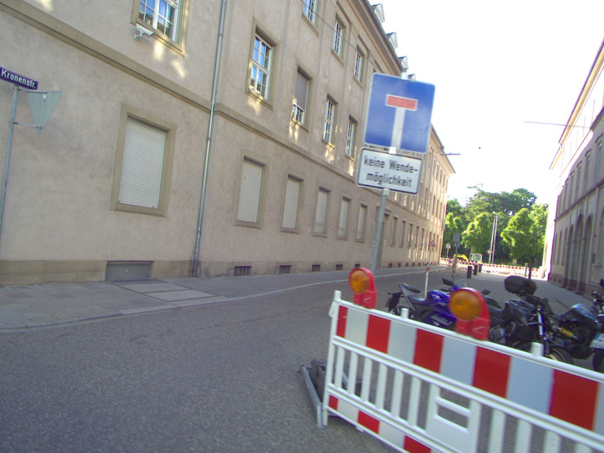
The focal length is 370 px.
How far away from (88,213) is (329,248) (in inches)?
497

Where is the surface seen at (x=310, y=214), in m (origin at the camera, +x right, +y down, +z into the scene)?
(0.34, -0.52, 16.66)

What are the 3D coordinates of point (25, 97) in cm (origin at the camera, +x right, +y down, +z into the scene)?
(-514, -231, 670)

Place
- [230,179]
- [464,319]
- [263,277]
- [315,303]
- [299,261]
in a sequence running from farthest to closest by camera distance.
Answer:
[299,261] > [263,277] > [230,179] > [315,303] > [464,319]

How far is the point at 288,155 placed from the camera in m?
14.7

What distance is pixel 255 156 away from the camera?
41.6 ft

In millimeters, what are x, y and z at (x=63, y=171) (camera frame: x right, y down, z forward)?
(-4902, -1089, 7396)

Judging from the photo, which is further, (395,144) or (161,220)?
(161,220)

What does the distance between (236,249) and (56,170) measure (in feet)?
19.4

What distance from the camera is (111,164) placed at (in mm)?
8303

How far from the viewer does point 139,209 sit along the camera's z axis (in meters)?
9.00

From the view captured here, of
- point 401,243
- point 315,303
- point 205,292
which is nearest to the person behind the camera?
point 205,292

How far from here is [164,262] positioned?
9819 mm

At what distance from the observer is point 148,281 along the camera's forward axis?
368 inches

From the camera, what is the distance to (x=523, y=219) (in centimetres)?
7209

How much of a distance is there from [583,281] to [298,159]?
1924 cm

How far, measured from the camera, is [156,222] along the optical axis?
9539 mm

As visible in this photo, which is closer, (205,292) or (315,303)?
(205,292)

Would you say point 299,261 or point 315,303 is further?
point 299,261

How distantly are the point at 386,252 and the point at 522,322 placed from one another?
2314cm

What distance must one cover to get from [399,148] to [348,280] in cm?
1387

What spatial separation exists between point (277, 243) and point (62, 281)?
8.10 m

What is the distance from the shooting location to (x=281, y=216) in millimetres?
14486
